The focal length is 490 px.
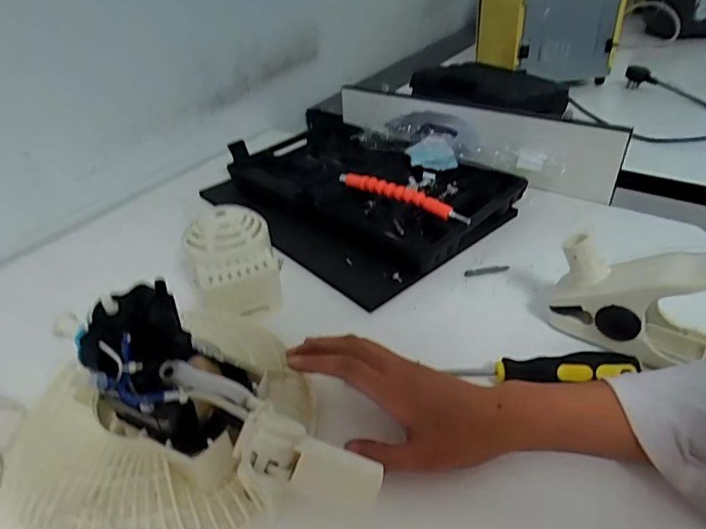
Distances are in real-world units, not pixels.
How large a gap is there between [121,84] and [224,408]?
51.0 cm

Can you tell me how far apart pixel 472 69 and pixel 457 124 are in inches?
11.21

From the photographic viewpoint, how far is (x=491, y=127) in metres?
0.608

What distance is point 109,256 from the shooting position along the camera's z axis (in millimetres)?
642

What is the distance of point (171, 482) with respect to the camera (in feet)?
0.975

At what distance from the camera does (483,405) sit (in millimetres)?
338

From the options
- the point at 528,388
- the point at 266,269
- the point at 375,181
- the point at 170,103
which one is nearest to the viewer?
the point at 528,388

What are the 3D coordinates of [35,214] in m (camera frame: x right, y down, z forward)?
(-0.382, -0.060, 0.595)

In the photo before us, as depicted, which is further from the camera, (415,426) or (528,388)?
(528,388)

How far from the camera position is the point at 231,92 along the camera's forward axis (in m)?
0.791

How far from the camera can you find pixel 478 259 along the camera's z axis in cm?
52.5

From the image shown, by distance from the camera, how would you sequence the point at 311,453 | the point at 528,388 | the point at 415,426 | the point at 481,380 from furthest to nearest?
1. the point at 481,380
2. the point at 528,388
3. the point at 415,426
4. the point at 311,453

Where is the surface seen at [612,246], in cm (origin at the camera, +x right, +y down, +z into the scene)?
(31.0, -2.2, 59.1)

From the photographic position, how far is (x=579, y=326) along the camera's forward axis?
1.390 ft

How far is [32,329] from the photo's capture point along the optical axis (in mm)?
613

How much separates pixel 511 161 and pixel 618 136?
0.121 m

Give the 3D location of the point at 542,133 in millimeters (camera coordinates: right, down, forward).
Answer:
(224, -155, 586)

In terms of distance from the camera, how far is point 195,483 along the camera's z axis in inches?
11.96

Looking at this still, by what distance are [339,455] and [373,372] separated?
6.7 centimetres

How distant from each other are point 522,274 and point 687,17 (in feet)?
3.031

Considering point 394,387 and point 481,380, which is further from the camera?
point 481,380

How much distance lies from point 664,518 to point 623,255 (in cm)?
35.7

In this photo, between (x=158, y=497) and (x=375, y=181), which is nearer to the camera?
(x=158, y=497)
